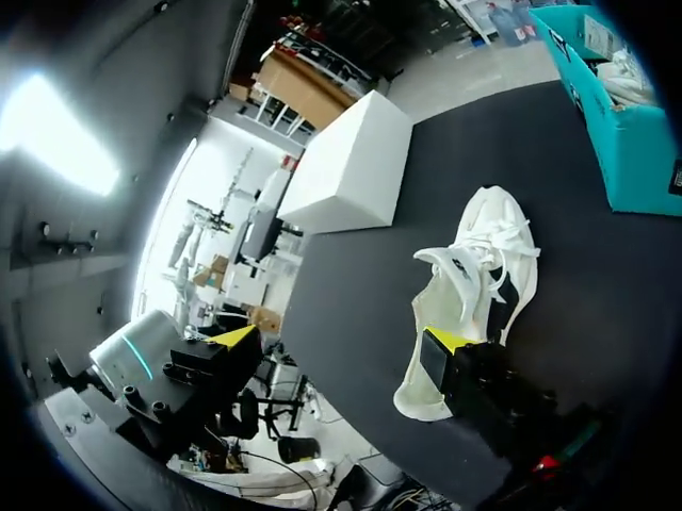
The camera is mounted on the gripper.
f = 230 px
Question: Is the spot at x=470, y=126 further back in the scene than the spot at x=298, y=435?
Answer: No.

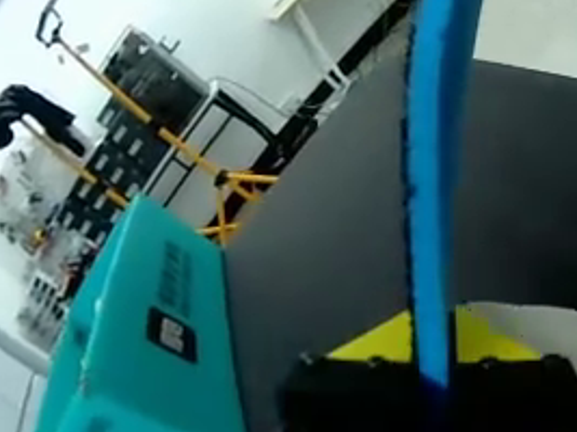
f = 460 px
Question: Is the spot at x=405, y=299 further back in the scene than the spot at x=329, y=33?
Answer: No.

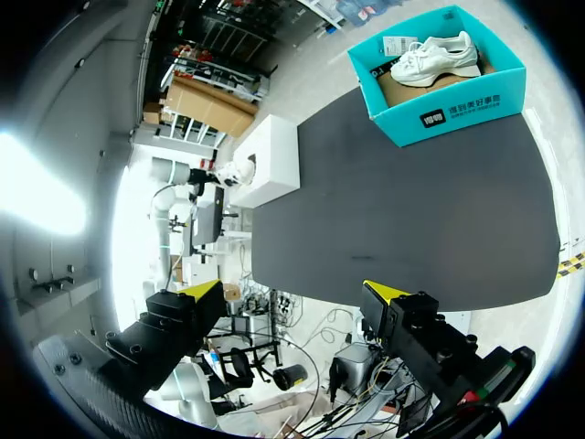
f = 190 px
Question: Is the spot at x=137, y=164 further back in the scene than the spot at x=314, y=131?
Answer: Yes.

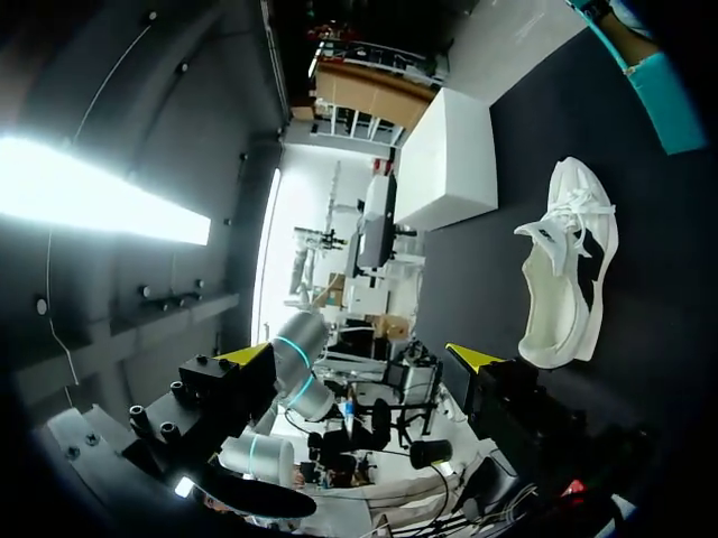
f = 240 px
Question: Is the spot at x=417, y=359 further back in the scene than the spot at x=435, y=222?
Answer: Yes.

